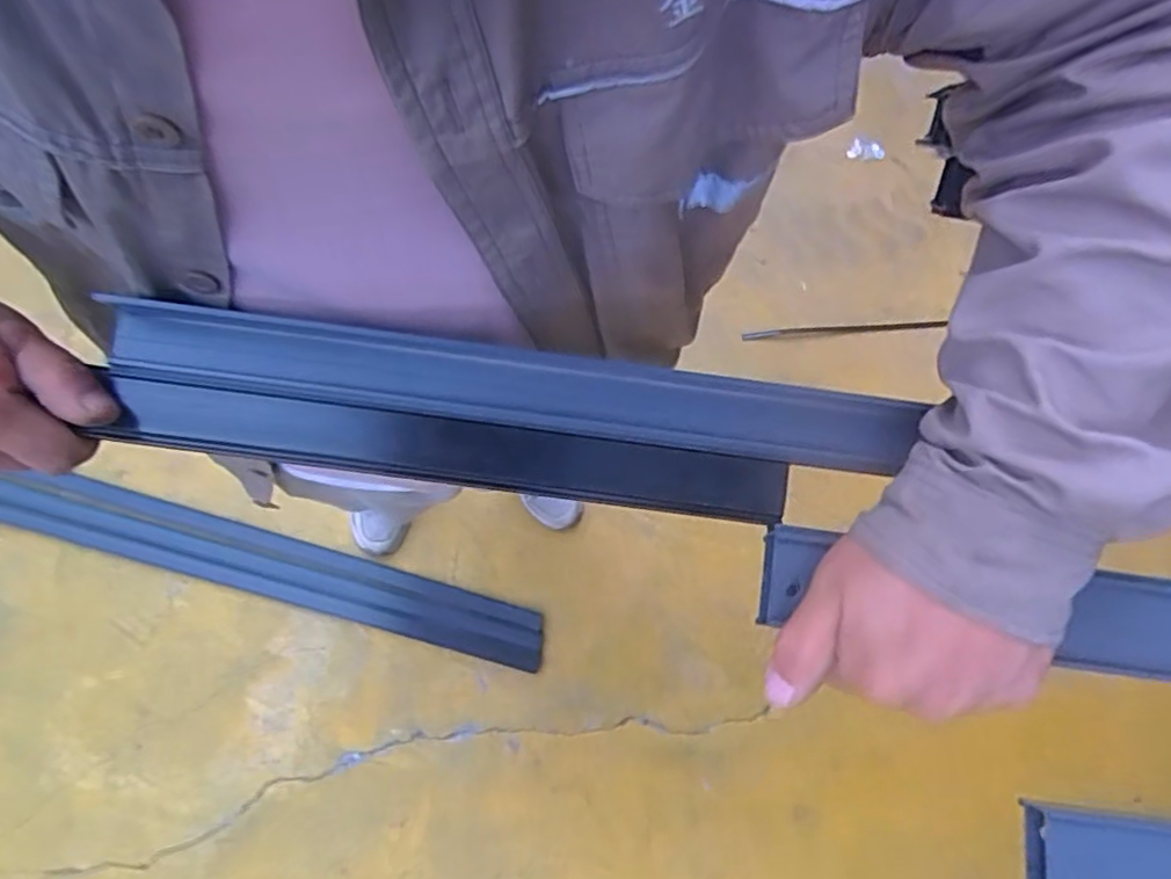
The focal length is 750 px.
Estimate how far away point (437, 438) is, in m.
0.355
